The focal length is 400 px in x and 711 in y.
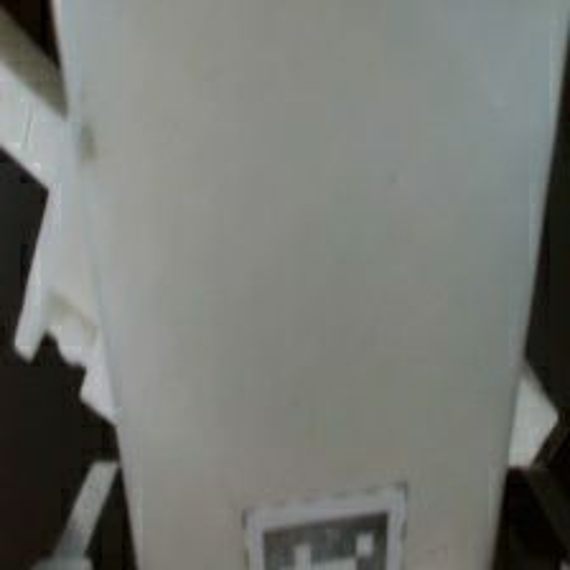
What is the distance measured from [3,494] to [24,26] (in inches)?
6.87

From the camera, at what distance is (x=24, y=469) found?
26.1 centimetres

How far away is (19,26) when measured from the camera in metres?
0.198

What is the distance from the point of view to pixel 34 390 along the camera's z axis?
247 mm

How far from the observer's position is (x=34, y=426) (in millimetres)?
253

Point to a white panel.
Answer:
(306, 255)

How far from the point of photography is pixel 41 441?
0.840 ft

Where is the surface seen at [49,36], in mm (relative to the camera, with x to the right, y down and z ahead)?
(-119, -68, 199)

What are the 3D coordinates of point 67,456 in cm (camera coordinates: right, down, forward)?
(-14.3, 6.4, 26.0)

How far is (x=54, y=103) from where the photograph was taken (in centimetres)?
18.4

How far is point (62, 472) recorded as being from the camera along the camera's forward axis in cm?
26.3

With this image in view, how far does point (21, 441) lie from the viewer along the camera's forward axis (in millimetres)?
256

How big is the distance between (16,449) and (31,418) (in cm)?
1.9

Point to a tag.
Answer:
[326, 535]

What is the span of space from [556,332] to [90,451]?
302mm
